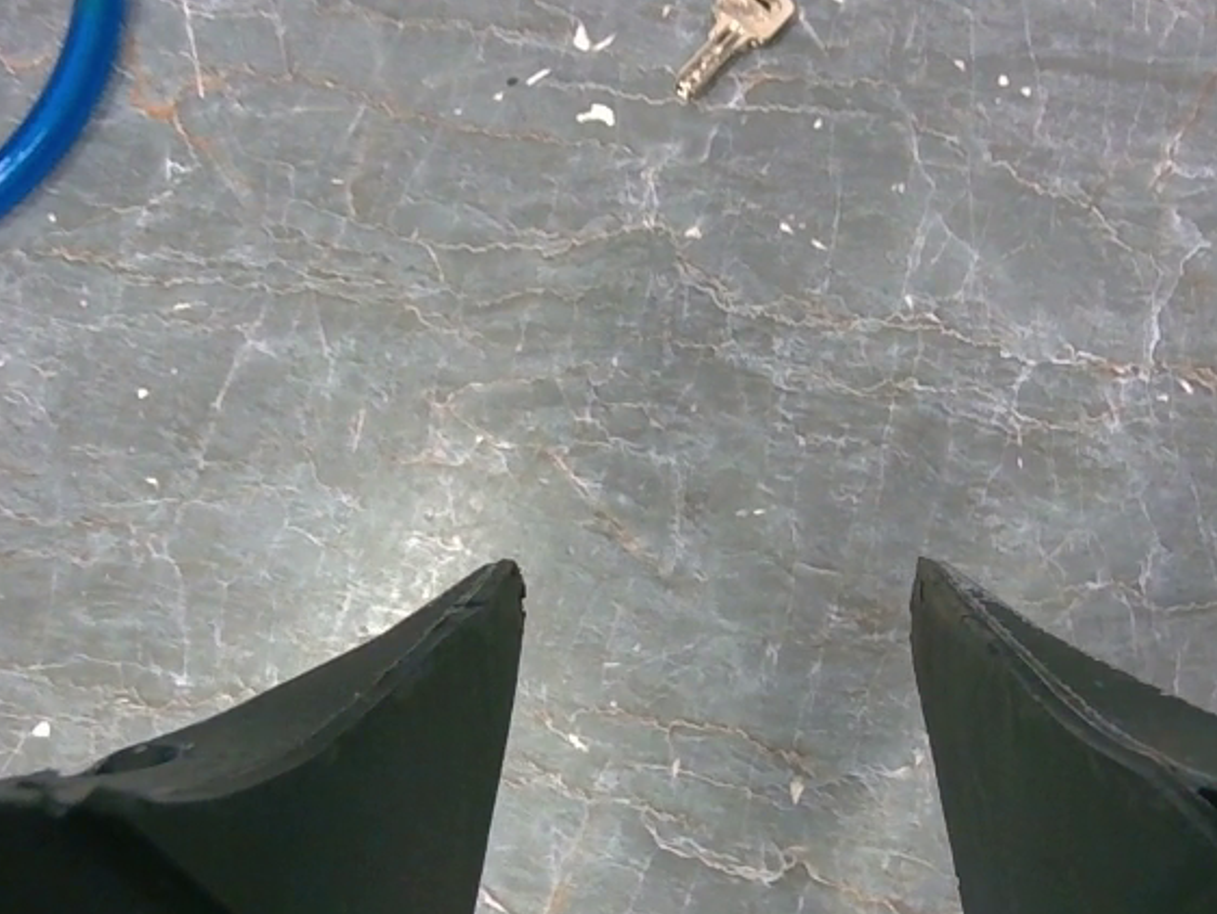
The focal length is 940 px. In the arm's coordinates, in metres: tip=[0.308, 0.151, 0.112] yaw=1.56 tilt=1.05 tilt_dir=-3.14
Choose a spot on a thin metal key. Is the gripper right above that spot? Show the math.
Thin metal key: at (756, 9)
Spot straight below the gripper: (733, 601)
Offset right in the image ≈ 0.008 m
Offset up in the image ≈ 0.172 m
Image right, in the arm's axes = (cos(yaw), sin(yaw)) = (cos(1.56), sin(1.56)) = (0.011, 1.000)
Image up, in the arm's axes = (-sin(yaw), cos(yaw)) = (-1.000, 0.011)
Move = offset right * image right + offset up * image up = 0.008 * (0.011, 1.000) + 0.172 * (-1.000, 0.011) = (-0.172, 0.010) m
Goal = tip + move = (0.308, 0.151) + (-0.172, 0.010) = (0.136, 0.161) m
Length of the move = sqrt((-0.172)^2 + 0.010^2) = 0.172 m
Lined up (within 0.02 m)? 0.172 >= 0.02, so no
